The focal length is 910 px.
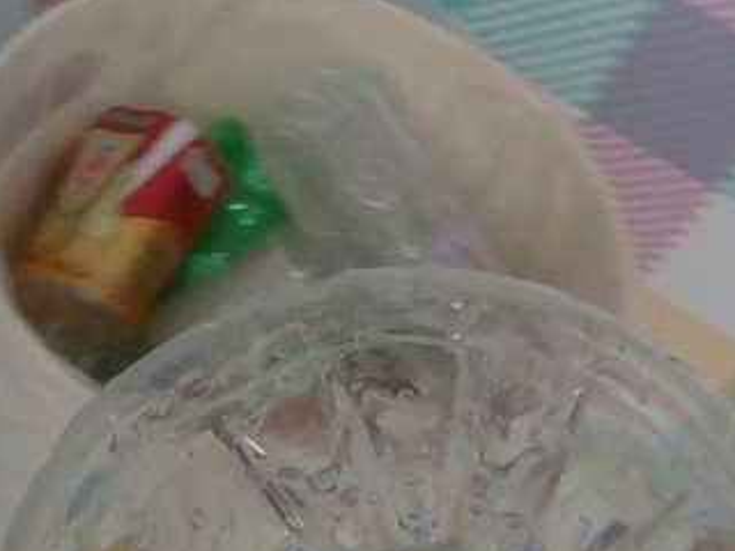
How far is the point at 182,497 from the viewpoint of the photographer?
0.080 metres

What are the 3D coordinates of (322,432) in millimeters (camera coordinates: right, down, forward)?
(-4, 14, 82)

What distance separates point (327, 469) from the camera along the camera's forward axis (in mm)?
81

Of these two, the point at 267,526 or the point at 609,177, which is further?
the point at 609,177

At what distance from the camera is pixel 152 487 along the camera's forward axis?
0.080 m

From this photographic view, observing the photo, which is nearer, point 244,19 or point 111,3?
point 111,3

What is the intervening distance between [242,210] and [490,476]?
0.361 m

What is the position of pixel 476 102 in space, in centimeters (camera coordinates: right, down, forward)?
(5.4, -8.5, 43.9)

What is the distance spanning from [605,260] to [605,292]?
1.6cm

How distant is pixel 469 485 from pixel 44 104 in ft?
1.134

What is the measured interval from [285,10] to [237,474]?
1.246 feet

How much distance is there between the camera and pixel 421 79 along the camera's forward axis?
0.449 meters

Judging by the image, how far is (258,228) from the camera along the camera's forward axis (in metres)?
0.423

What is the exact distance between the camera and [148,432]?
0.083 meters

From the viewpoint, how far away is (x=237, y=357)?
0.281 ft

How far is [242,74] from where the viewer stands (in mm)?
453

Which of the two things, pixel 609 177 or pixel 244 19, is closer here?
pixel 244 19
